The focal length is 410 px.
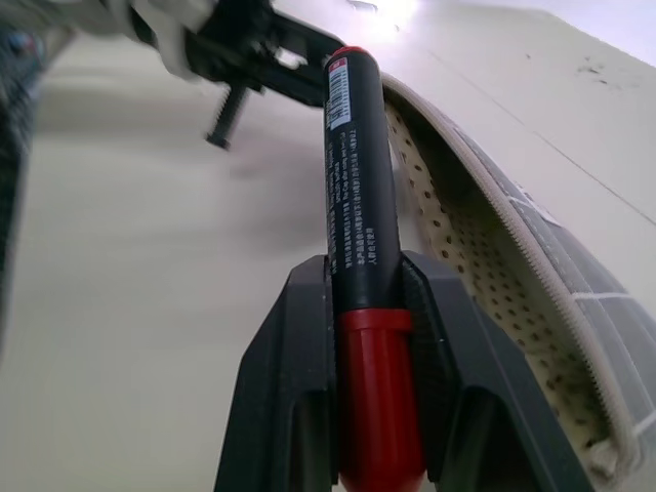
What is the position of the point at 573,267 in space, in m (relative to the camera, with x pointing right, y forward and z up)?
(0.080, 0.129, -0.007)

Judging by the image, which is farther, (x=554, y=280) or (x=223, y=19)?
(x=223, y=19)

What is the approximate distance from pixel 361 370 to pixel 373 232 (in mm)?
31

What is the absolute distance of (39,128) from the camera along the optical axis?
244 mm

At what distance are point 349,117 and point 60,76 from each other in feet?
0.915

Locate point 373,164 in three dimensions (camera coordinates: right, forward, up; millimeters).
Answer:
(13, 102, 20)

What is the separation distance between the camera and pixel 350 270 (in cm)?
8.5

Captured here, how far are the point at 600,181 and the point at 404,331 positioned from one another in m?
0.324

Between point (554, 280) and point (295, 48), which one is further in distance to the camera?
point (295, 48)

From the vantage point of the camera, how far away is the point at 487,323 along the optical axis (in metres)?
0.067

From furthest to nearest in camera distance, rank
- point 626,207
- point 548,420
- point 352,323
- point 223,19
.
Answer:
point 626,207
point 223,19
point 352,323
point 548,420

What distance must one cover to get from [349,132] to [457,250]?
0.110 metres

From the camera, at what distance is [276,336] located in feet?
0.217

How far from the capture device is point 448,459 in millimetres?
64

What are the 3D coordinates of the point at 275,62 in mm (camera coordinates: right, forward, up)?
(-26, 215, 98)

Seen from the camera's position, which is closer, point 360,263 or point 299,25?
point 360,263

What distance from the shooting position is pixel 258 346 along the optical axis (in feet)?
0.213

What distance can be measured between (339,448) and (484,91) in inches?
16.93

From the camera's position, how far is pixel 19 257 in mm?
181

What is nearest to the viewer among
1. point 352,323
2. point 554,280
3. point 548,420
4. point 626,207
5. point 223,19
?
point 548,420

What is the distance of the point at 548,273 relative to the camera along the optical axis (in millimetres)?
121

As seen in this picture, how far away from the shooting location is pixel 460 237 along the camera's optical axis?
0.200 m

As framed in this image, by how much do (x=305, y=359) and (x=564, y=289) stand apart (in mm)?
93
